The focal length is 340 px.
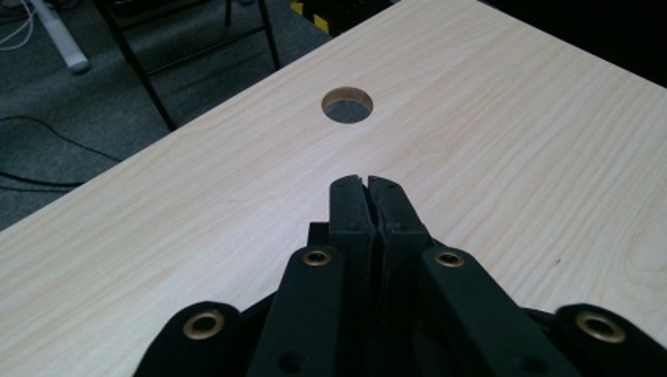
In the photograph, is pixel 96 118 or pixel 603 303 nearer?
pixel 603 303

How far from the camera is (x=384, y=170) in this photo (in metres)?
0.289

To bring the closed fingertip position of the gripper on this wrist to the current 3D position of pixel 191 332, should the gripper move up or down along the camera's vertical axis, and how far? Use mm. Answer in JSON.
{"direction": "down", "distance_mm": 17}

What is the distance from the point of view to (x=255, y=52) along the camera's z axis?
1354 millimetres

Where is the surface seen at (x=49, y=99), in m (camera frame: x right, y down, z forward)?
(-1.014, -0.319, 1.210)

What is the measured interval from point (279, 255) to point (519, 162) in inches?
8.57

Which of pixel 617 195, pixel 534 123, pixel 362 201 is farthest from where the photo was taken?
pixel 534 123

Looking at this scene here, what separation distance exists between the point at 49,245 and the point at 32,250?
0.012m

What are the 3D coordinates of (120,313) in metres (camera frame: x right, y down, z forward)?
(-0.143, 0.084, 0.227)

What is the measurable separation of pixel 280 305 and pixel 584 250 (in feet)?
0.900

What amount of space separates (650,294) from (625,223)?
55 mm

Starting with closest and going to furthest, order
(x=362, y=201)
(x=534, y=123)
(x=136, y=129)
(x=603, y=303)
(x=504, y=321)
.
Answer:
1. (x=504, y=321)
2. (x=362, y=201)
3. (x=603, y=303)
4. (x=534, y=123)
5. (x=136, y=129)

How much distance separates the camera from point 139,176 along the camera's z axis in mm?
286

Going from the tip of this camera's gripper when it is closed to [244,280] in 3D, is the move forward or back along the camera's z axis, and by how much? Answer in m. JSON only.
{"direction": "forward", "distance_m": 0.126}

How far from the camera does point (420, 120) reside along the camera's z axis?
319mm

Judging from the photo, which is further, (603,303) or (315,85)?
(315,85)

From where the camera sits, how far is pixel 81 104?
120.0 centimetres

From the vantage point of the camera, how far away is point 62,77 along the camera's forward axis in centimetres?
126.7

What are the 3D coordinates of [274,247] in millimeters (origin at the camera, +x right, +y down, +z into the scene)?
(-44, 43, 253)

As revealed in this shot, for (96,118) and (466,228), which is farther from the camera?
(96,118)

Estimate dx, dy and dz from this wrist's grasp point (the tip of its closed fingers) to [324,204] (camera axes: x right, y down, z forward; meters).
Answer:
(-0.016, 0.005, 0.158)

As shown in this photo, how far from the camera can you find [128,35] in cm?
139.9

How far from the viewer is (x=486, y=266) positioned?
0.797 ft

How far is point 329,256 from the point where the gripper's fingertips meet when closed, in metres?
0.040

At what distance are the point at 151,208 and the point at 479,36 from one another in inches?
15.01

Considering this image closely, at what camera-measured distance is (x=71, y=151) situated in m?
1.092

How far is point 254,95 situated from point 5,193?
112.4 centimetres
